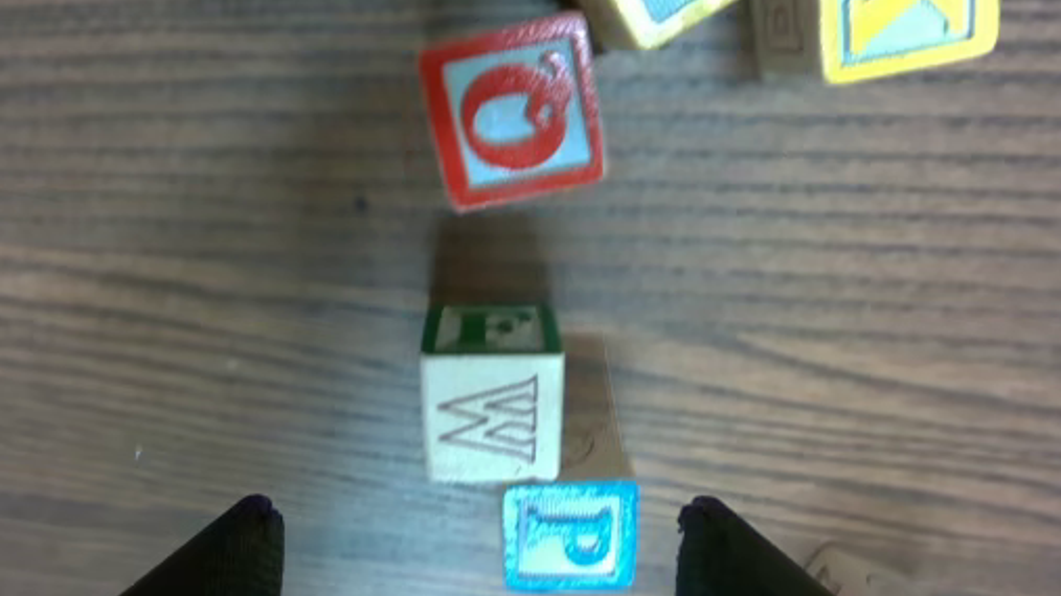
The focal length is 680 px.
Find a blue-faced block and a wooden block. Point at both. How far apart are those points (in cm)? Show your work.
Blue-faced block: pixel (568, 521), depth ≈ 15.0 cm
Wooden block: pixel (507, 82), depth ≈ 11.8 cm
Difference across the image ≈ 8.8 cm
Depth difference = 15.0 - 11.8 = 3.2 cm
Distance = sqrt(difference across the image^2 + depth difference^2) = sqrt(8.8^2 + 3.2^2) = 9.4 cm
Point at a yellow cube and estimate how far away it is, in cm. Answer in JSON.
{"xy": [879, 9], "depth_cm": 11.3}
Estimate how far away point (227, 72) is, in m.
0.146
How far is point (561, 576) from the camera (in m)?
0.156
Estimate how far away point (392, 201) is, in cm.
15.5
